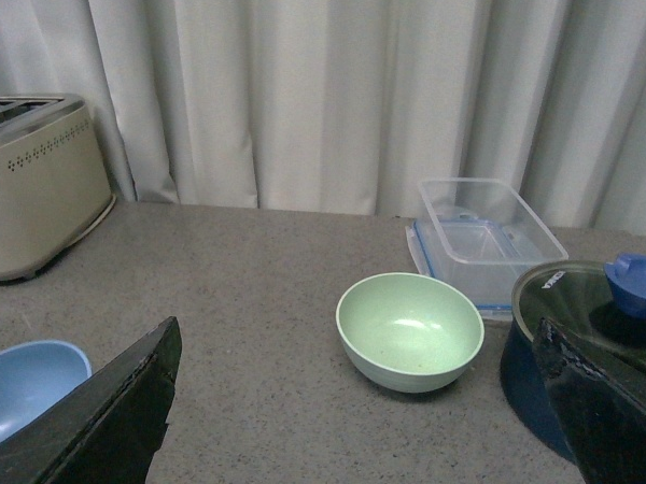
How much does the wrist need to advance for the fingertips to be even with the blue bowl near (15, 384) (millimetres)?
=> 154
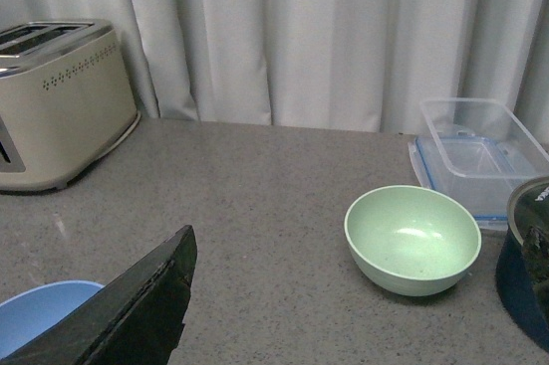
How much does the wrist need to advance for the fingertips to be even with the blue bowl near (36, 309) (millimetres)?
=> 138
